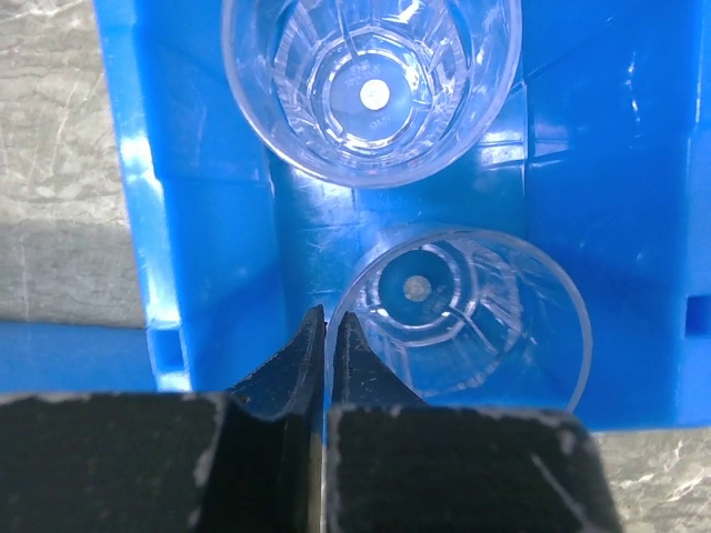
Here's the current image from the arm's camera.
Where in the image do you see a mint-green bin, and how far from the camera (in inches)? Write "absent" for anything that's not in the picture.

absent

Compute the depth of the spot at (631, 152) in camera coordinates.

about 4.9 inches

